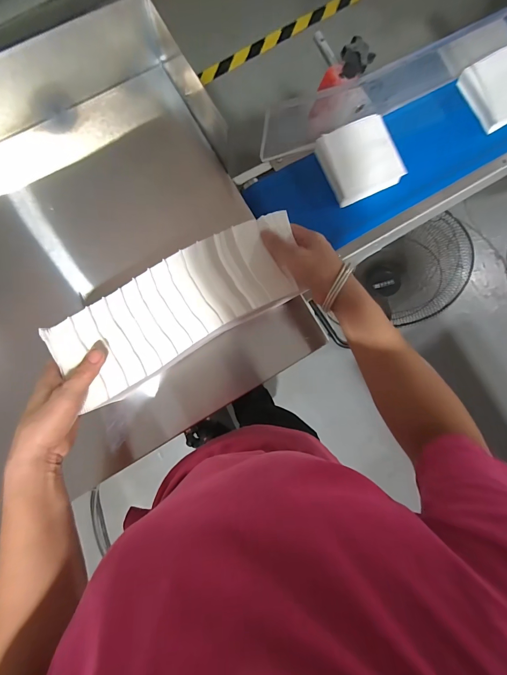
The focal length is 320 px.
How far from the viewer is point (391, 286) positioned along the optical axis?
1.052m

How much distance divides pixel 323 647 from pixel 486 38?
2.549ft

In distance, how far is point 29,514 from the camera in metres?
0.298

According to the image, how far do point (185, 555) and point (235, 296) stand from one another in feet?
0.839

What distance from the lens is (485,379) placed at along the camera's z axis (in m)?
1.400

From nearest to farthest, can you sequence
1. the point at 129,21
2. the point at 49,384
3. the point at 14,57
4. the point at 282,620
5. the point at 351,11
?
the point at 282,620, the point at 49,384, the point at 14,57, the point at 129,21, the point at 351,11

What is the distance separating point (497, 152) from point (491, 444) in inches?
51.42

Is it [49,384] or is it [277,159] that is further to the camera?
[277,159]

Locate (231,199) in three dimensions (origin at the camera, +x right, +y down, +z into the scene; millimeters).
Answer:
(-35, -216, 497)

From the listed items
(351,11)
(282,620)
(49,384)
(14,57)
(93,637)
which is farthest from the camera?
(351,11)

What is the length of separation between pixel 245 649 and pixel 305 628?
31mm

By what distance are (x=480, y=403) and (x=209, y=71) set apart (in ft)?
6.224

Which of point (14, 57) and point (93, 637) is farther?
point (14, 57)

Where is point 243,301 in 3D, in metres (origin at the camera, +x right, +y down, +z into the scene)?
(-0.012, -0.043, 0.376)

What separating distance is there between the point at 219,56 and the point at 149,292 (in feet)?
5.190

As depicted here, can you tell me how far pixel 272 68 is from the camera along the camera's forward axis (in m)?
1.460

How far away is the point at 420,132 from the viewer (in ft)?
1.779

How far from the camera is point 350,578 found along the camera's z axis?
0.535ft

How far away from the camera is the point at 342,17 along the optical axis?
1517 millimetres

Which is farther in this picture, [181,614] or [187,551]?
[187,551]

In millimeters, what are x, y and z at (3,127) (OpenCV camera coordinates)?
(-356, -300, 453)

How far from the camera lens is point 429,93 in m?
0.532

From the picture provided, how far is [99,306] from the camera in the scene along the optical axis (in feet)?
1.179
